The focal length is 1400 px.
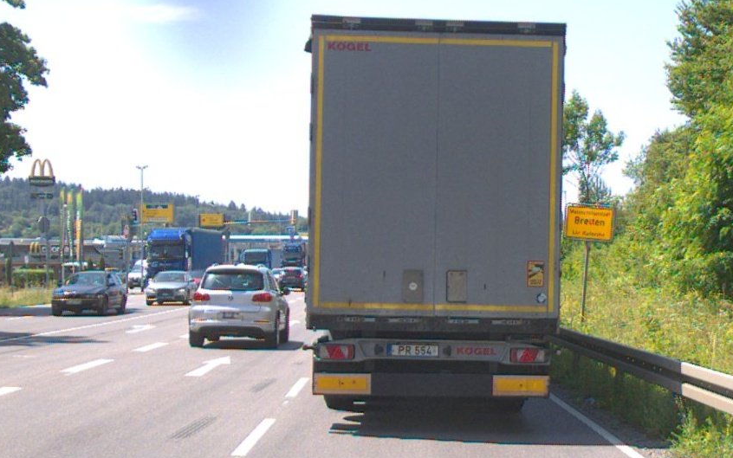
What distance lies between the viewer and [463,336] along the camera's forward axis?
56.7 feet

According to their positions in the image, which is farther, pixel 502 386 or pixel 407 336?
pixel 407 336

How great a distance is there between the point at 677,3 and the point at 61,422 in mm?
46361

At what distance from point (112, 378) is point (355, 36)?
823 cm

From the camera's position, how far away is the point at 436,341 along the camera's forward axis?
17.0 metres

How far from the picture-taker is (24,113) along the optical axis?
188ft

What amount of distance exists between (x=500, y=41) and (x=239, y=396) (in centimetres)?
633

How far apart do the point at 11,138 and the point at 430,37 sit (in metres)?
48.8

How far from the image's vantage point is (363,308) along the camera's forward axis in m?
13.8

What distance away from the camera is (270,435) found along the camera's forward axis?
533 inches

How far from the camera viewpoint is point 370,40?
13895 millimetres

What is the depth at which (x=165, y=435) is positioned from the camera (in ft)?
44.0

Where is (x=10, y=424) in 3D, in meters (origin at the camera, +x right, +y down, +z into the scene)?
(-3.59, 1.89, 14.41)

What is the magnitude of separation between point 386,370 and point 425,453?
235cm

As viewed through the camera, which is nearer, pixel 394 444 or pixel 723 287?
pixel 394 444

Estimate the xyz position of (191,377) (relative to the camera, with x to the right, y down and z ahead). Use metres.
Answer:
(-2.57, 2.10, 20.77)

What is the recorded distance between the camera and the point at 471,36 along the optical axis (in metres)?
13.9

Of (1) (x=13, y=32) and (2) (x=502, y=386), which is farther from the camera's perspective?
(1) (x=13, y=32)

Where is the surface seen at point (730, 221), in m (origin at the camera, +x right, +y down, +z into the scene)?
(7.29, -0.15, 27.60)

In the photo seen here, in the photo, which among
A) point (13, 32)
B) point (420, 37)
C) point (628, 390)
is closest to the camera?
point (420, 37)

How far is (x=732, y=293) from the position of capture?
28.0 m

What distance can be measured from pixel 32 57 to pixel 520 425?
44658 millimetres

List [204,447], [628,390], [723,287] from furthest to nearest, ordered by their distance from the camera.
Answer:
1. [723,287]
2. [628,390]
3. [204,447]
